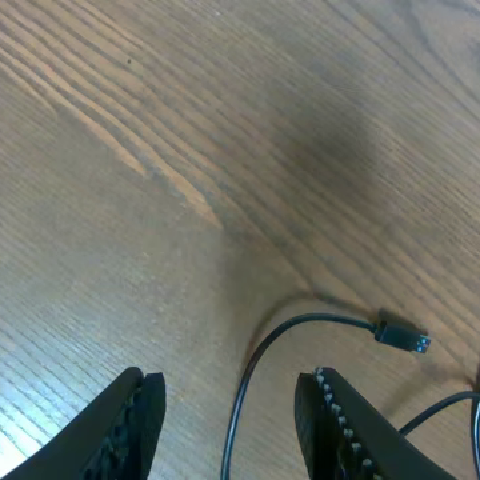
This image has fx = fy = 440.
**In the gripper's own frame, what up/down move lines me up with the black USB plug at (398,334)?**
Down 11.2cm

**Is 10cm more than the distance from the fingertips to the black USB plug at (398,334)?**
Nope

